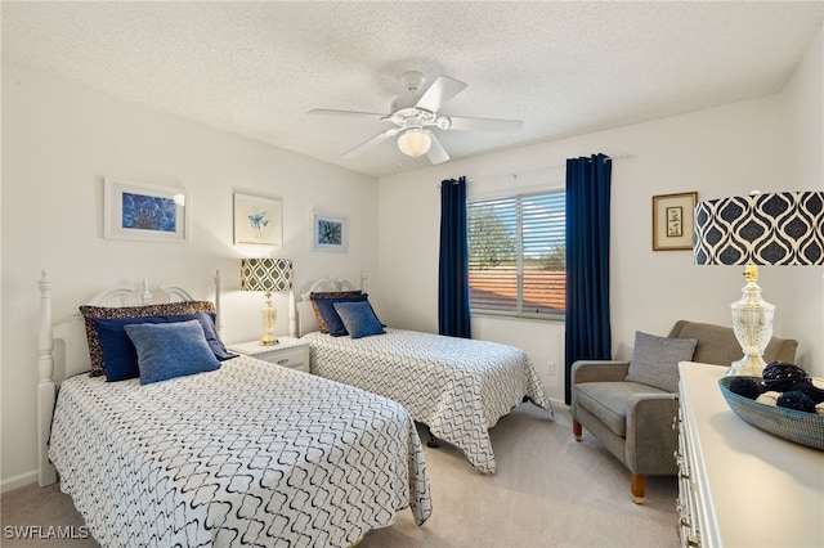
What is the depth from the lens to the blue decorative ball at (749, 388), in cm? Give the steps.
Edges: (729, 381), (764, 391)
Actual size across the line of sight ~ 10.6 cm
Size in pixels = sqrt((764 - 729)**2 + (391 - 381)**2) = 36 px
Focal length ~ 370 px
Distance = focal length * actual size / size in pixels = 370 * 10.6 / 36 = 108.9 cm
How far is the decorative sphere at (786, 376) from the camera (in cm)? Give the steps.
Edges: (761, 377), (810, 377)
Actual size across the line of sight ~ 13.9 cm
Size in pixels = 810 - 761 = 49 px
Distance = focal length * actual size / size in pixels = 370 * 13.9 / 49 = 105.0 cm
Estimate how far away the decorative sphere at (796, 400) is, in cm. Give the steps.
Edges: (776, 399), (816, 407)
Actual size across the line of sight ~ 9.9 cm
Size in pixels = sqrt((816 - 776)**2 + (407 - 399)**2) = 41 px
Distance = focal length * actual size / size in pixels = 370 * 9.9 / 41 = 89.3 cm
